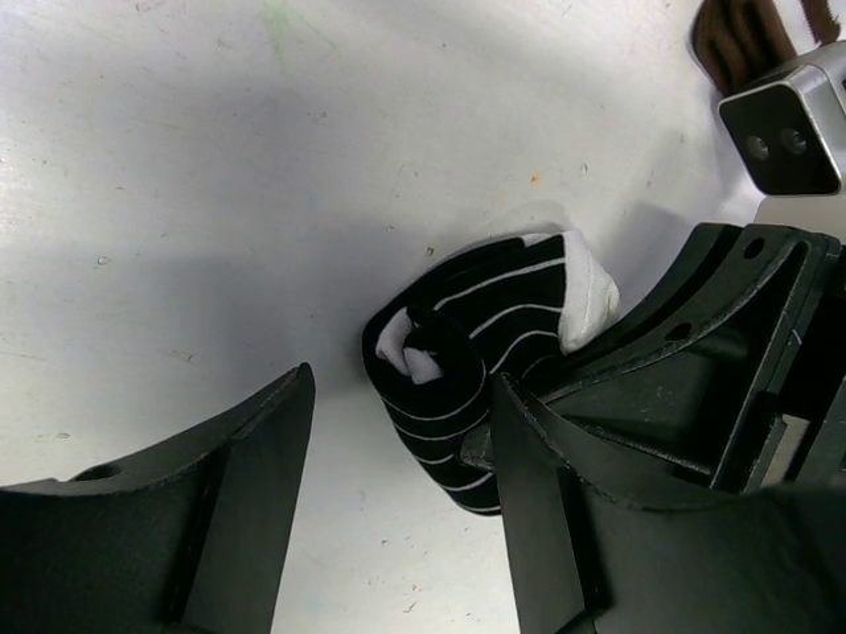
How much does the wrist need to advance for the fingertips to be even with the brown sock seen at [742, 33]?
10.5 cm
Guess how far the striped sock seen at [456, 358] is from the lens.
15.9 cm
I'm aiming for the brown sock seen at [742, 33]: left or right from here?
right
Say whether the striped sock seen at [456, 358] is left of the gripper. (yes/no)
no
